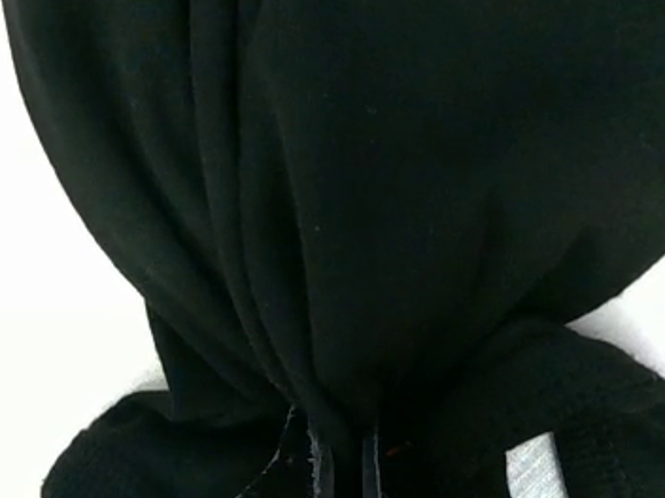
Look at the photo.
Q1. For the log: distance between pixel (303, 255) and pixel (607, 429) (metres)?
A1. 0.07

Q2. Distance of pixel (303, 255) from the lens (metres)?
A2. 0.13

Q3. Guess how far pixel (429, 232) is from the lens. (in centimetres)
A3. 13

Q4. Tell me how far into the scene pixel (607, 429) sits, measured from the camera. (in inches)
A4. 5

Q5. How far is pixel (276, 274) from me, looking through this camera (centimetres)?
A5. 13

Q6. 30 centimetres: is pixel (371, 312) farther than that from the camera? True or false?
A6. false

